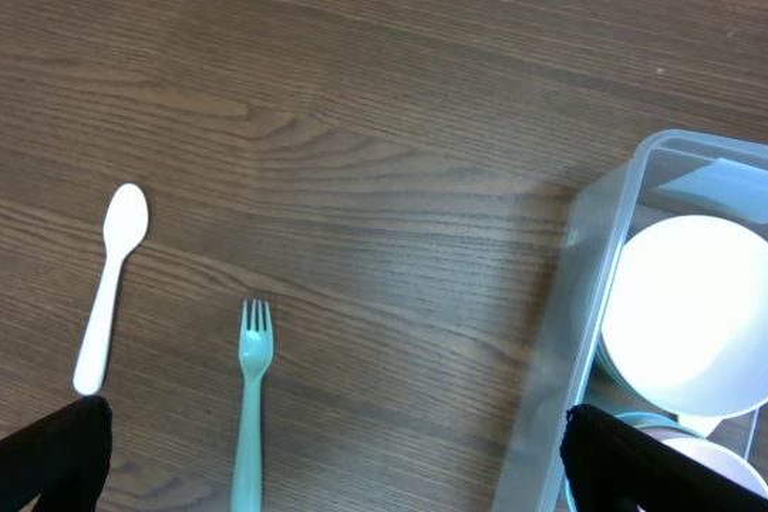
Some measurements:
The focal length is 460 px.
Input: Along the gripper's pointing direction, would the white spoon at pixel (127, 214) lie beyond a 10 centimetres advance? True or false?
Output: True.
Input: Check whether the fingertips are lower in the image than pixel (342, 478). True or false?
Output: False.
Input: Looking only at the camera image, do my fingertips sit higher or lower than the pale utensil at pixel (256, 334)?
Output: In the camera image, the fingertips appear lower than the pale utensil at pixel (256, 334).
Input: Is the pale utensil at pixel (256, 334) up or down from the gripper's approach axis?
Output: Go down.
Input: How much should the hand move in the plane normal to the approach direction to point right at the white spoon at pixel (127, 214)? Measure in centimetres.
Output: The gripper should go 16.2 centimetres left and 5.1 centimetres down.
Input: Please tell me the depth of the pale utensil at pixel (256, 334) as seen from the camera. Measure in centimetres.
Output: About 33.8 centimetres.
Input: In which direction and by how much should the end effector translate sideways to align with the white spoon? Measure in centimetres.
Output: 16.2 centimetres left or so.
